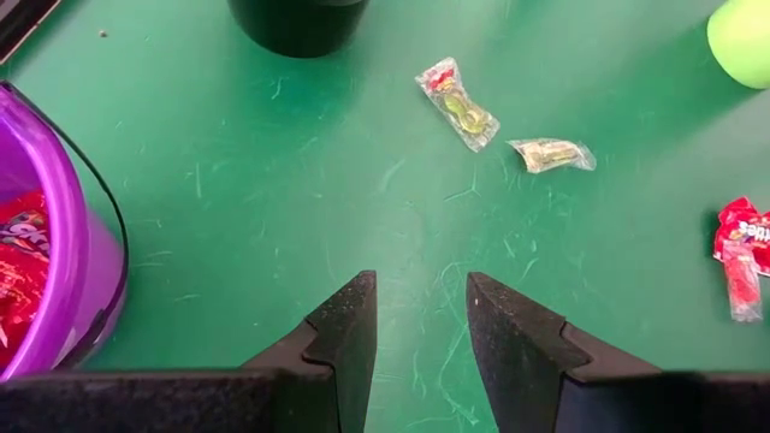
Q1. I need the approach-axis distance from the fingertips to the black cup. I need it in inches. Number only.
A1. 8.2

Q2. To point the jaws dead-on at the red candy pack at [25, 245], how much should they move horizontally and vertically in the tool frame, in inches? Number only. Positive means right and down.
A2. (-8.3, 1.2)

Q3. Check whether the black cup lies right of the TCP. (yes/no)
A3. No.

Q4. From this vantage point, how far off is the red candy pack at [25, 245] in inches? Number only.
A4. 8.4

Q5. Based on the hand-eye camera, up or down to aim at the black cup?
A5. up

